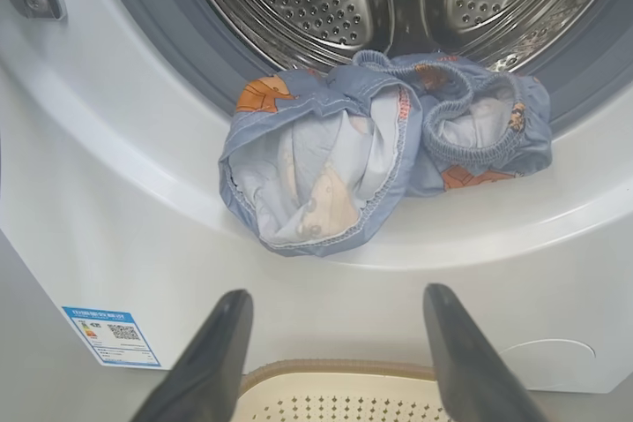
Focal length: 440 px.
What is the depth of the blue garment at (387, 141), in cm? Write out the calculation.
True size ~ 20.4 cm
Opposite edges: (220, 185), (548, 100)
Size in the image = sqrt((548 - 220)**2 + (185 - 100)**2) = 339 px
Distance from the camera = focal length * true size / size in the image = 440 * 20.4 / 339 = 26.5 cm
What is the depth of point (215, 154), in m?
0.29
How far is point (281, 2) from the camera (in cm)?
54.1
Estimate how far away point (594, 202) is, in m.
0.30
